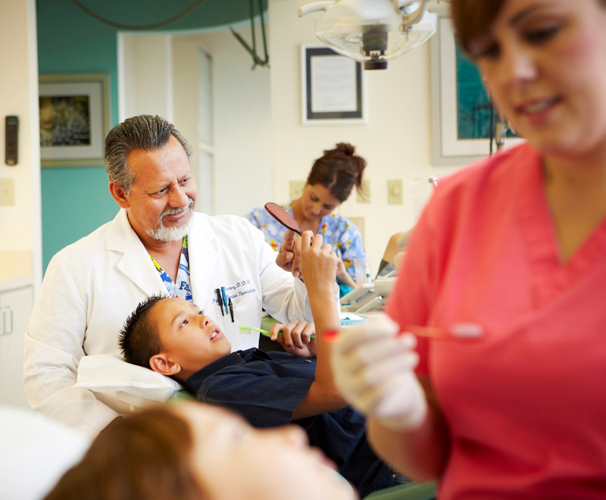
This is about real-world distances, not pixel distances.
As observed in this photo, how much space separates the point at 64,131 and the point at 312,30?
1825mm

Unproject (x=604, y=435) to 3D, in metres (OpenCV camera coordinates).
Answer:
(0.30, 0.19, 0.59)

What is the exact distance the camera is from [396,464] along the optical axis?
2.39ft

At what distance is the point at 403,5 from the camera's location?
52.0 inches

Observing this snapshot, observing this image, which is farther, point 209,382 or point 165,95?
point 165,95

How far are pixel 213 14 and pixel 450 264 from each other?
3.78m

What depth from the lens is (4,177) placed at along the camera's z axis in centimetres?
285

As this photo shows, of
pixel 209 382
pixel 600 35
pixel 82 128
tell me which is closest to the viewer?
pixel 600 35

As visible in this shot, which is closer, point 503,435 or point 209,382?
point 503,435

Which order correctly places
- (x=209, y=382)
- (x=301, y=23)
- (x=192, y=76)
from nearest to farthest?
(x=209, y=382)
(x=301, y=23)
(x=192, y=76)

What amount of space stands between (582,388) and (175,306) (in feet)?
3.68

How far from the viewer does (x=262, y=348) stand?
1.84m

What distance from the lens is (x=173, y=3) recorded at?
4023mm

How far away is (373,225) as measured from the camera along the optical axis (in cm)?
340

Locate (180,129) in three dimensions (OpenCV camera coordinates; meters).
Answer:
(-1.00, -0.99, 4.82)

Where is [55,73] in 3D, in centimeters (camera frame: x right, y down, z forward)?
(-165, -118, 392)

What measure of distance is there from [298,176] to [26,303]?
1.59 meters

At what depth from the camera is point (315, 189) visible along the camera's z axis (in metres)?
2.87

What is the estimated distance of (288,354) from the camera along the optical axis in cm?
161

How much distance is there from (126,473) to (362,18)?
1194mm

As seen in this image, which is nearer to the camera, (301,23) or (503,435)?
(503,435)

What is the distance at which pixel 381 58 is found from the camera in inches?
61.1

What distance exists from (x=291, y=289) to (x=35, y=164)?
1.68 metres
